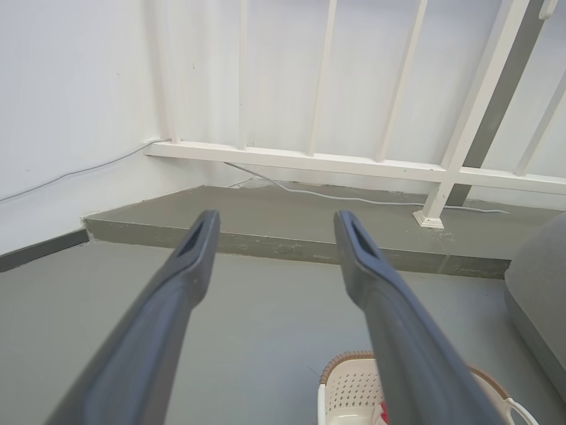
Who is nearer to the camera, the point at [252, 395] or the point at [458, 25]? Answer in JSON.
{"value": "point at [252, 395]"}
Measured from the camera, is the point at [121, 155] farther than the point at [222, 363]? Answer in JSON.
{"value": true}
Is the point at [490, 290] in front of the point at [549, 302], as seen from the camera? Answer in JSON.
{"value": false}
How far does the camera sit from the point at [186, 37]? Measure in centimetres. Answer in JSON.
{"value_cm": 71.1}
